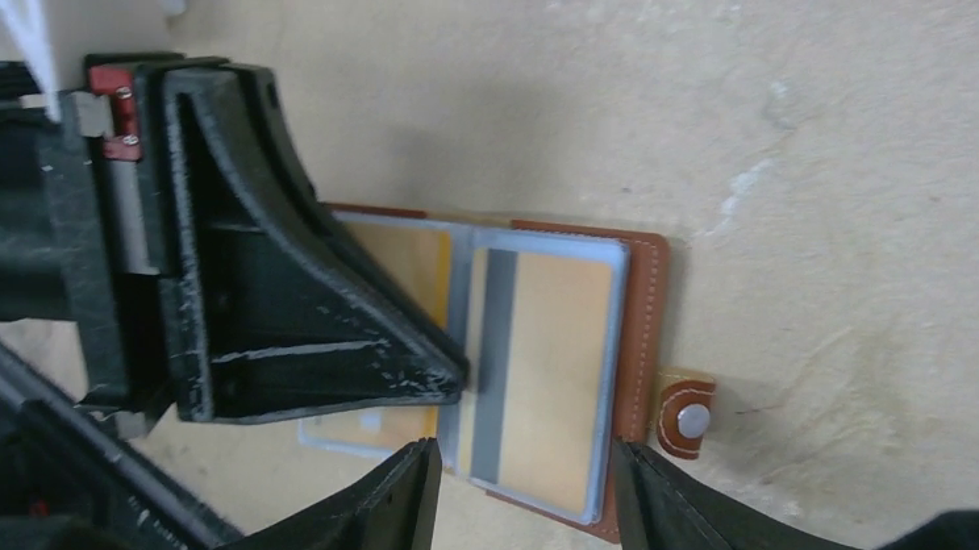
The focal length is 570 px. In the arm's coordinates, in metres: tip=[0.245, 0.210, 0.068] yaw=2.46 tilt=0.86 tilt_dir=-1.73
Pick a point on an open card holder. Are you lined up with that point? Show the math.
Open card holder: at (645, 329)
Going straight down, the gripper lands at: (597, 392)
Error right in the image: about 0.015 m
Error up in the image: about 0.021 m
Image right, in the arm's axes = (cos(yaw), sin(yaw)) = (cos(2.46), sin(2.46)) = (-0.777, 0.630)
Image up, in the arm's axes = (-sin(yaw), cos(yaw)) = (-0.630, -0.777)
Move = error right * image right + error up * image up = 0.015 * (-0.777, 0.630) + 0.021 * (-0.630, -0.777) = (-0.025, -0.007) m
Goal = tip + move = (0.245, 0.210) + (-0.025, -0.007) = (0.220, 0.203) m
Length of the move = sqrt((-0.025)^2 + (-0.007)^2) = 0.026 m
Lined up (within 0.02 m)? 0.026 >= 0.02, so no
